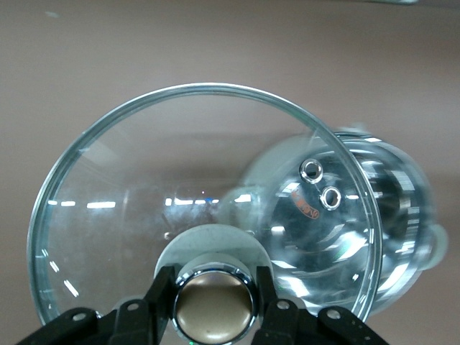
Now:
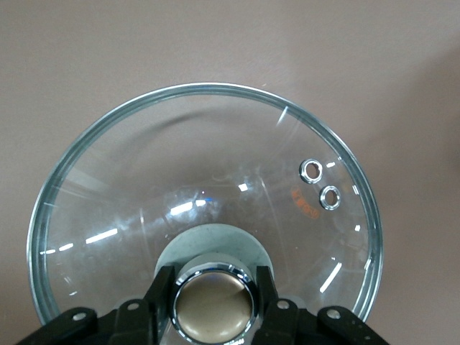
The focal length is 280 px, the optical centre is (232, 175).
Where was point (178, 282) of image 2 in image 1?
moved
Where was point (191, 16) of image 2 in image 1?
[56, 80]
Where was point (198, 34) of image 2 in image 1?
[58, 92]
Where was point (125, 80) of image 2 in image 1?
[1, 105]
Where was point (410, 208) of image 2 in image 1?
hidden
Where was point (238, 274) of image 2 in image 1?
moved
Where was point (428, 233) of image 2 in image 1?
hidden
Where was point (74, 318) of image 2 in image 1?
on the gripper
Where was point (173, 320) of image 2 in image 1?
moved
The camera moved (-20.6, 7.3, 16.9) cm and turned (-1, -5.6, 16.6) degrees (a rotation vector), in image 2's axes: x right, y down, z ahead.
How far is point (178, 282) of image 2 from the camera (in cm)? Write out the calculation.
Match in image 1: it moved, so can't triangulate
Depth ≈ 13.3 cm
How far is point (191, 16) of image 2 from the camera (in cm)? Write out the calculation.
Match in image 1: (56, 80)
Lens distortion: small
With the camera's turn undone = (56, 80) rotated by (1, 5.6, -16.6) degrees = (72, 128)
Disparity in x = 72 - 191 = -119 px
Pixels from centre = 72 - 232 = -160 px
Depth = (focal length · move right - pixels from centre · move ahead) / disparity = (280 · (-20.6) - (-160) · 16.9) / (-119) = (-5768 - (-2704)) / (-119) = -3064 / (-119) = 25.7 cm
